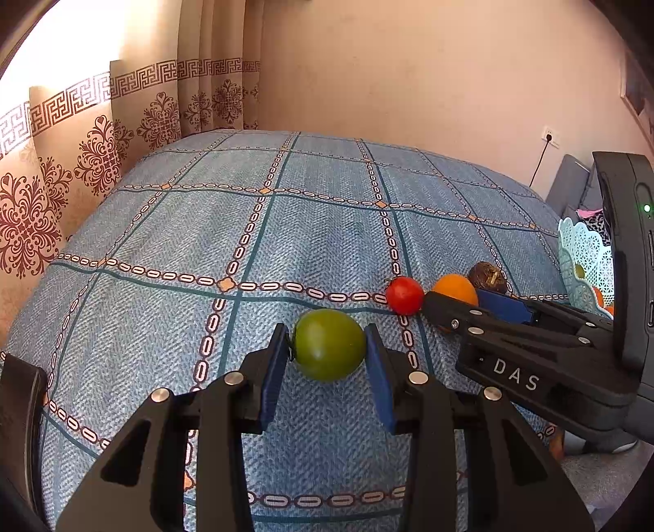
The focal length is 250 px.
(1) In terms of distance to the camera, which is greater: pixel (191,222) or pixel (480,369)?
1) pixel (480,369)
2) pixel (191,222)
Solution: 2)
(2) nearer the camera? pixel (181,348) or pixel (281,146)
1) pixel (281,146)
2) pixel (181,348)
Solution: 2)
(3) Kindly provide the distance between pixel (412,313) and pixel (281,146).
1) 56 in
2) 13 in
3) 27 in
4) 119 in
Solution: 2)
(4) Tell me how far into the scene pixel (412,313) sits, measured from the camera.
1) 6 in
2) 11 in
Solution: 1)
